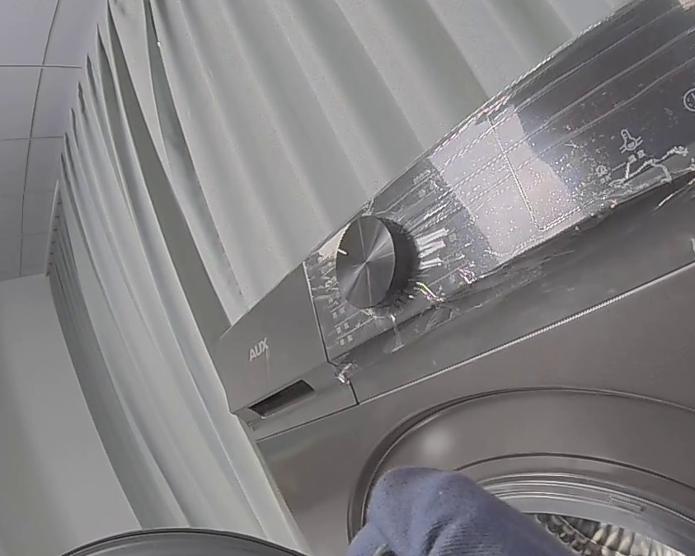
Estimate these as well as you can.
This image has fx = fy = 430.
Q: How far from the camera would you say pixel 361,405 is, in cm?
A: 32.2 cm
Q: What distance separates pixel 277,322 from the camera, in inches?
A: 15.1 in
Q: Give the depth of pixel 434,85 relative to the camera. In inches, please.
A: 32.5 in
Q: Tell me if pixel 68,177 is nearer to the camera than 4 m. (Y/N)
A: Y
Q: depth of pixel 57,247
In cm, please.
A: 337.1 cm
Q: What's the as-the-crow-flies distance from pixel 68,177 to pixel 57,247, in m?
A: 1.013 m
